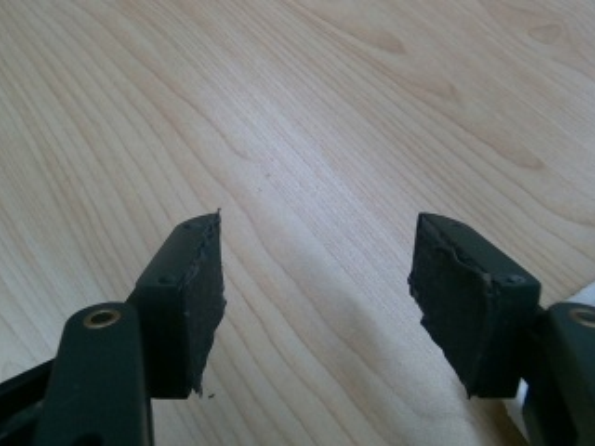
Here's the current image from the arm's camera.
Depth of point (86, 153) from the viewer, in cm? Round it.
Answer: 19 cm
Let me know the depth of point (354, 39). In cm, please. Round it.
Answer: 20 cm
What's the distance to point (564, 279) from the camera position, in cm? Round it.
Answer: 16 cm
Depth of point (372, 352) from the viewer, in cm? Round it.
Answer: 15 cm
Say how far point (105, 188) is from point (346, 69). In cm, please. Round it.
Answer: 13 cm
